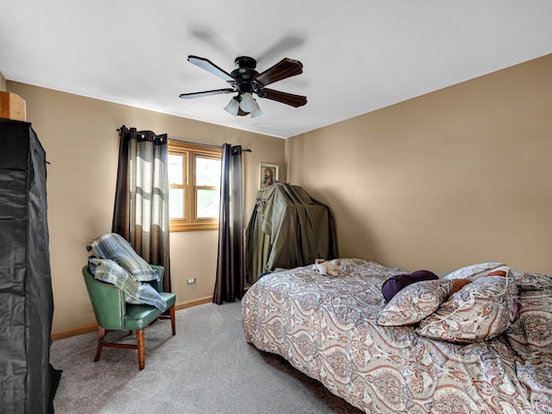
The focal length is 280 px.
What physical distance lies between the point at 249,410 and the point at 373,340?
97cm

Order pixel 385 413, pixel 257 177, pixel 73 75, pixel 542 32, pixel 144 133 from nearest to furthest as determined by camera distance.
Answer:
pixel 385 413, pixel 542 32, pixel 73 75, pixel 144 133, pixel 257 177

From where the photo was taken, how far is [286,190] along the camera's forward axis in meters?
3.75

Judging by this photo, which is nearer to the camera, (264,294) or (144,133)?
(264,294)

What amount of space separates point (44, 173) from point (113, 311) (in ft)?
4.41

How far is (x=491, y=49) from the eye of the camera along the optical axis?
2145 millimetres

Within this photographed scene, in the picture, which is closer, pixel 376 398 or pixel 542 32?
pixel 376 398

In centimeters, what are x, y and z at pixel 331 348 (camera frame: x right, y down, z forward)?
(37, 95, 187)

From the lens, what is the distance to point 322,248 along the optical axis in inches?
146

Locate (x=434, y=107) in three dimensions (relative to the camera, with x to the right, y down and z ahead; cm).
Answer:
(161, -102, 287)

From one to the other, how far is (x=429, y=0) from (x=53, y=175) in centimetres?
340

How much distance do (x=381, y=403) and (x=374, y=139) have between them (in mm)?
2744

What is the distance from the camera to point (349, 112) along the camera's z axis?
3.52 meters

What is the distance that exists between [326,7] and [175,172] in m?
2.60

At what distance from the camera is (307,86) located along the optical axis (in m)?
2.75

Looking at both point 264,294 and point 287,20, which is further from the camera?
point 264,294

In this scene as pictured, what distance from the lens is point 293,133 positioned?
441 cm

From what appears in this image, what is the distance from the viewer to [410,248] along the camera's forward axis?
3.07m

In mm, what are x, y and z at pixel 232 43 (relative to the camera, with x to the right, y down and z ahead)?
(-319, -1191, 1997)

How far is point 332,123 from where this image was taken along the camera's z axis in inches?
154

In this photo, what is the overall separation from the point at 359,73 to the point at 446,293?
6.27 ft

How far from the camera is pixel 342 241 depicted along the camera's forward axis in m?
3.83

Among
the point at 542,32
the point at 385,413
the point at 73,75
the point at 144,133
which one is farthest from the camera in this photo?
the point at 144,133
